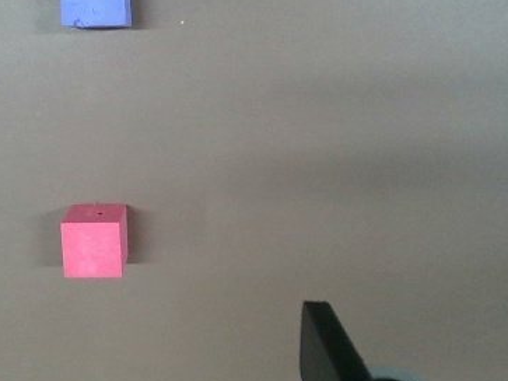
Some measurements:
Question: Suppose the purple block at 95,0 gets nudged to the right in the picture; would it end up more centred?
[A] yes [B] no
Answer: [A]

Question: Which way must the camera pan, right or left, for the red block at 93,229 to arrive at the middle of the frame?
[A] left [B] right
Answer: [A]

